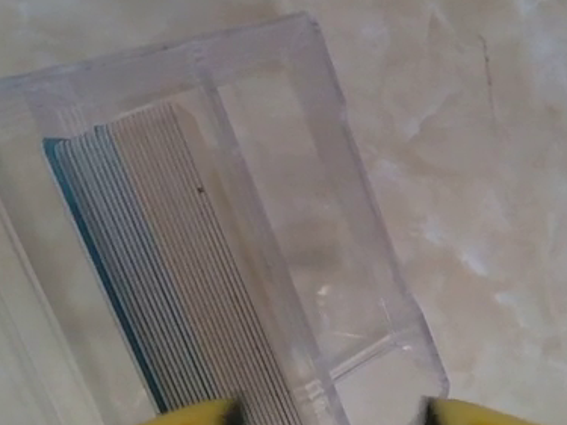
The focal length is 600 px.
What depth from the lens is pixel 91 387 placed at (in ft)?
0.52

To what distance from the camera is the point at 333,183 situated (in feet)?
0.63

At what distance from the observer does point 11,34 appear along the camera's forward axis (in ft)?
0.51

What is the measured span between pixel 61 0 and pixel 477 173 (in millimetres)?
149

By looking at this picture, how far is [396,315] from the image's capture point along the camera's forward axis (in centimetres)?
20.0

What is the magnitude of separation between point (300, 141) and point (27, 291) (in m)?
0.09

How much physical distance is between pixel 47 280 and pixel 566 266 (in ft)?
0.63

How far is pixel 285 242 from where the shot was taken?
0.18 metres

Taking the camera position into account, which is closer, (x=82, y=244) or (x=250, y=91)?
(x=82, y=244)

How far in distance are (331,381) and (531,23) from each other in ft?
0.53

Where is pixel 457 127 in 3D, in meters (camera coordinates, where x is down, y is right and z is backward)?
(-0.031, 0.064, -0.214)

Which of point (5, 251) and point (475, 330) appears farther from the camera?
point (475, 330)

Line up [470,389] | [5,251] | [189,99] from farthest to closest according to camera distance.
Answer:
[470,389]
[189,99]
[5,251]

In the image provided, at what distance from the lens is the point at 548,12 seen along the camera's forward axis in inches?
9.36

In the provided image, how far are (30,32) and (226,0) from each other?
0.182 feet

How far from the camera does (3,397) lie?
151 millimetres

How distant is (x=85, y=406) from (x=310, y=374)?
66 millimetres

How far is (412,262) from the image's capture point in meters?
0.20

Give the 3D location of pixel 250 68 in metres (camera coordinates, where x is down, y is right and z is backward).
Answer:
(-0.044, -0.010, -0.181)

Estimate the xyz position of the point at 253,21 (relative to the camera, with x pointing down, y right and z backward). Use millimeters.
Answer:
(-58, -9, -182)

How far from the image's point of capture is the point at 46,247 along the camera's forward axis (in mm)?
156

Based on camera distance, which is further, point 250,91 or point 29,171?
point 250,91

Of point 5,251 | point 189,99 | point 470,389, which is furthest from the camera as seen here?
point 470,389
